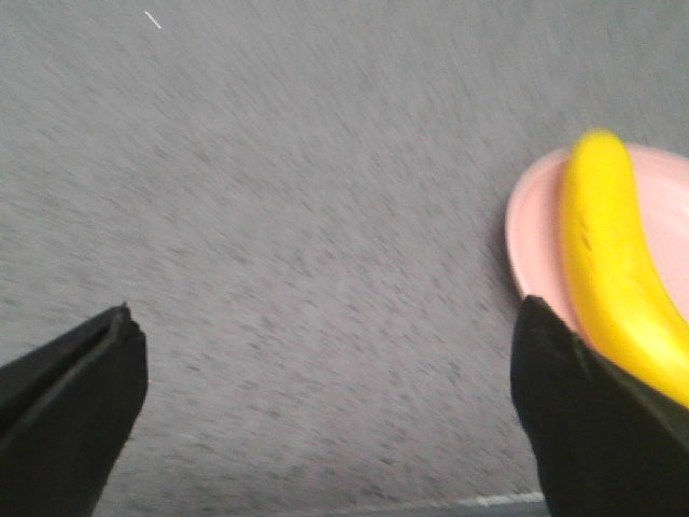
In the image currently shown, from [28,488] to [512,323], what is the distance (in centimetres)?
25.1

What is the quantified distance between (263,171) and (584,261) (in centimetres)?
18.4

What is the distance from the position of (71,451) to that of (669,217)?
0.360 metres

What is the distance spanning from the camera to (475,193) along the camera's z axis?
331 millimetres

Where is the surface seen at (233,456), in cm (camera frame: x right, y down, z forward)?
(-4.7, 9.3, 22.4)

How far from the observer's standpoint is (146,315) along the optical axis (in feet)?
0.837

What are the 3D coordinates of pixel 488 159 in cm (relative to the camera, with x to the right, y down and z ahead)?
(9.4, -4.9, 34.9)

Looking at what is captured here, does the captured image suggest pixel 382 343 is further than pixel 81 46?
No

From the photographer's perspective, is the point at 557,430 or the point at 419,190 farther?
the point at 419,190

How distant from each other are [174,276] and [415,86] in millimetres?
220

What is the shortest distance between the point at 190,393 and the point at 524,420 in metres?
0.176

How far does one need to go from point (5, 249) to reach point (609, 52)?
459mm

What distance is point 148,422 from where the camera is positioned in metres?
0.227

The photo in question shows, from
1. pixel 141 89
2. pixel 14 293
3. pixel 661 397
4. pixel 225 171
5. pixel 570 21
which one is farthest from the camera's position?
pixel 570 21

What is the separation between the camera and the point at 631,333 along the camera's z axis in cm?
24.4

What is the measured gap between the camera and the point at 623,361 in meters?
0.243

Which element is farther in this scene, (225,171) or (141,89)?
(141,89)

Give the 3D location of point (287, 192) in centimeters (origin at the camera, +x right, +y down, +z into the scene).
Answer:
(-3.4, -2.5, 31.1)

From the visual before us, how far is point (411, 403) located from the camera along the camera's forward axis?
250 millimetres

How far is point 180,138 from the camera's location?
0.323 metres

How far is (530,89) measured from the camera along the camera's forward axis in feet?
1.312

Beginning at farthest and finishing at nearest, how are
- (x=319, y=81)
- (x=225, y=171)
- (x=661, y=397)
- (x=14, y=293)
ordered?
(x=319, y=81) > (x=225, y=171) > (x=14, y=293) > (x=661, y=397)

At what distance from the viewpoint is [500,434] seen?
9.74 inches
